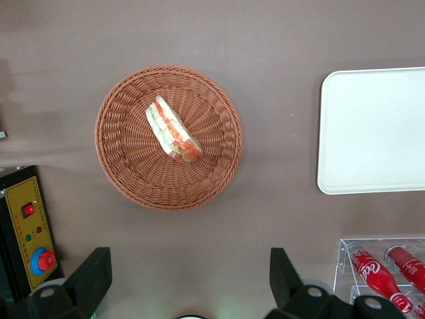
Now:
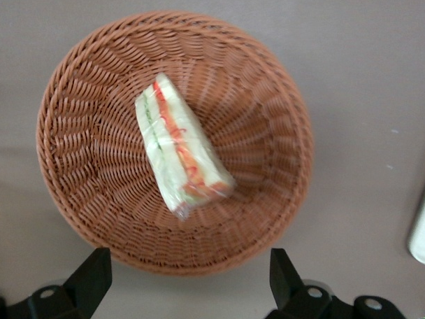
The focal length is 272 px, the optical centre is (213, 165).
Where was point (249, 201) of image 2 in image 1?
[215, 164]
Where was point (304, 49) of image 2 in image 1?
[232, 75]
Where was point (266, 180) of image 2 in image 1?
[223, 150]
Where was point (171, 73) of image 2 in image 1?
[163, 95]
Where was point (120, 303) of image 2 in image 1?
[142, 247]
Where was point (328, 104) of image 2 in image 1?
[251, 103]
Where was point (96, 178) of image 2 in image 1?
[125, 159]
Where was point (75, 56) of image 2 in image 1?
[115, 90]
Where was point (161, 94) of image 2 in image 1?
[159, 105]
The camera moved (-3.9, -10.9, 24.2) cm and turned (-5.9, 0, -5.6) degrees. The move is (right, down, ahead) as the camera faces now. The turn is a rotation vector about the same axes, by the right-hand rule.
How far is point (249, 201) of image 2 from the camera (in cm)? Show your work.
Same point in image 1: (215, 164)
Lens distortion: small
With the camera's turn undone = (215, 164) rotated by (5.9, 0, 5.6) degrees = (216, 136)
Parallax in y = 136 - 201 = -65 px
Pixels from centre = 136 - 165 = -29 px
Depth = (focal length × move down - pixels from centre × move ahead) / parallax = (272 × (-10.9) - (-29) × 24.2) / (-65) = (-2964.8 - (-701.8)) / (-65) = -2263 / (-65) = 34.8 cm
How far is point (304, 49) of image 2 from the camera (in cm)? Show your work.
Same point in image 1: (232, 75)
Lens distortion: small
With the camera's turn undone = (232, 75) rotated by (5.9, 0, 5.6) degrees = (243, 45)
Parallax in x = 243 - 304 = -61 px
Pixels from centre = 243 - 213 = 30 px
Depth = (focal length × move right - pixels from centre × move ahead) / parallax = (272 × (-3.9) - 30 × 24.2) / (-61) = (-1060.8 - 726) / (-61) = -1786.8 / (-61) = 29.3 cm
